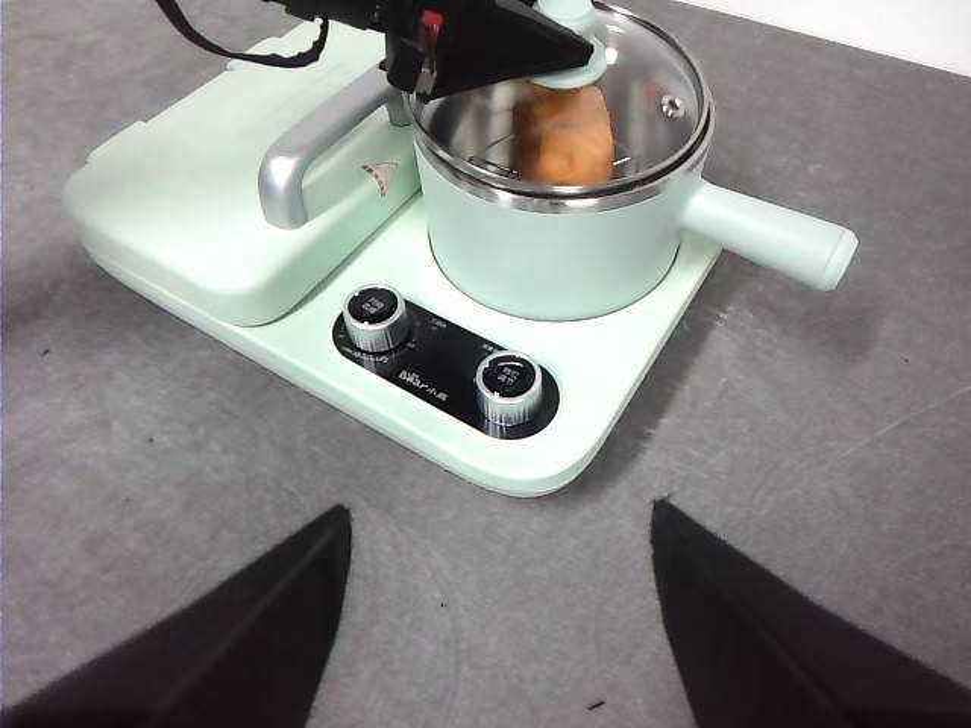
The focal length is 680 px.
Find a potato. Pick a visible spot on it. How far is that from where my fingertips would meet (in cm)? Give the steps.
Where the fingertips would meet: pixel (503, 525), depth: about 12.3 cm
Potato: pixel (563, 138), depth: about 34.9 cm
Ahead = object depth - fingertip depth = 34.9 - 12.3 = 22.6 cm
Right of the fingertips: about 3.3 cm
Down from the fingertips: about -14.3 cm
Straight-line distance = sqrt(ahead^2 + right^2 + down^2) = sqrt(22.6^2 + 3.3^2 + (-14.3)^2) = 26.9 cm
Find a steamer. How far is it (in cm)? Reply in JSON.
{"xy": [554, 229], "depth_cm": 32.6}
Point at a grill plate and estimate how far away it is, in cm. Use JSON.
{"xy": [197, 197], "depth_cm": 39.5}
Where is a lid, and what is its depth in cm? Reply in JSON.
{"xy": [660, 91], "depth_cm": 36.2}
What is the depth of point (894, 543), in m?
0.36
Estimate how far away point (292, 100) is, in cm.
45.1
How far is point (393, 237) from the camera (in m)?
0.42
